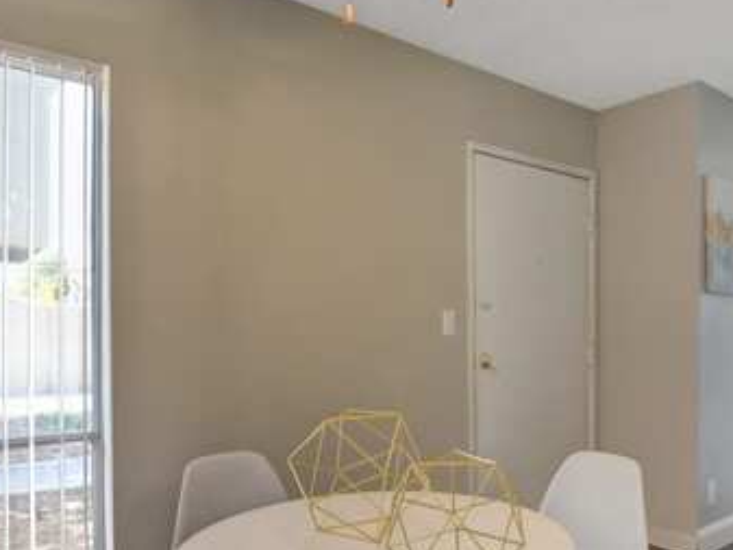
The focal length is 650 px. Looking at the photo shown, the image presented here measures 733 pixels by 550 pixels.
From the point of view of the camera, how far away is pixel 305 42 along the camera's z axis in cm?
265

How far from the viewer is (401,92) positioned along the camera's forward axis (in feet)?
9.57

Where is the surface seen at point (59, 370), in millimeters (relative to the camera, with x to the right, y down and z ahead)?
(-930, 301, 2101)

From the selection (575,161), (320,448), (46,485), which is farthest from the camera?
(575,161)

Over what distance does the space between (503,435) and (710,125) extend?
1.98 meters

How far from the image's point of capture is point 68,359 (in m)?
2.12

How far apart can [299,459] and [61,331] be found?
97cm

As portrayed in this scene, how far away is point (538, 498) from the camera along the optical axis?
10.6 feet

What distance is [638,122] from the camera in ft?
11.6

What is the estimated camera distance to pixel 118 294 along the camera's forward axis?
2.19 meters

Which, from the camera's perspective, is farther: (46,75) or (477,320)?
(477,320)

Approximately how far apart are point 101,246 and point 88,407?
515mm

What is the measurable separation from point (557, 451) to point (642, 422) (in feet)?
1.64

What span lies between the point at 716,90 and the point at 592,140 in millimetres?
691

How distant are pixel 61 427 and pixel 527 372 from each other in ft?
7.04

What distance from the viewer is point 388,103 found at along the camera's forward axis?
113 inches

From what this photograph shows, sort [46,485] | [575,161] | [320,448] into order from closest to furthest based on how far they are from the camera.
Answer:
[46,485] < [320,448] < [575,161]

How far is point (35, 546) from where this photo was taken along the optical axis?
202 centimetres

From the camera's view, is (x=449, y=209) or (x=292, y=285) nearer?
(x=292, y=285)

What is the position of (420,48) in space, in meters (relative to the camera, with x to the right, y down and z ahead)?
(0.26, -1.02, 3.00)

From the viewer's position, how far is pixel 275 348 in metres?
2.48

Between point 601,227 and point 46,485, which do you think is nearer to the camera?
point 46,485

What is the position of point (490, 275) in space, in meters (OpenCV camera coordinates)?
(0.63, 0.00, 3.18)
